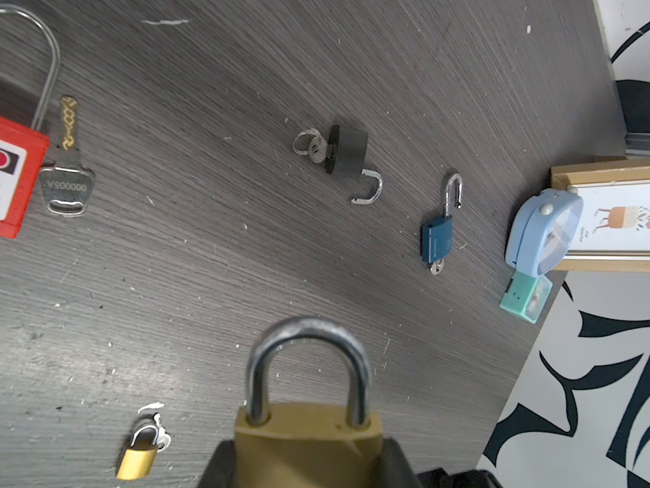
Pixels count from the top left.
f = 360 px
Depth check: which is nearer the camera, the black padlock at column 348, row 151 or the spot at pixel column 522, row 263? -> It's the black padlock at column 348, row 151.
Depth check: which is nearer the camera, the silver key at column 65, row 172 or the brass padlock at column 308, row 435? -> It's the brass padlock.
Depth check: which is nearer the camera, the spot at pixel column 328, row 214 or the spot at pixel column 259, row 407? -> It's the spot at pixel column 259, row 407.
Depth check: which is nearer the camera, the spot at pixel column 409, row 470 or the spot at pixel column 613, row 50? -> It's the spot at pixel column 409, row 470.
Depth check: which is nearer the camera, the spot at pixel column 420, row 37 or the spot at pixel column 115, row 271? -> It's the spot at pixel column 115, row 271.
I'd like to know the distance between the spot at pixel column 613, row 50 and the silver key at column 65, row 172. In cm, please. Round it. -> Somewhere around 70 centimeters.
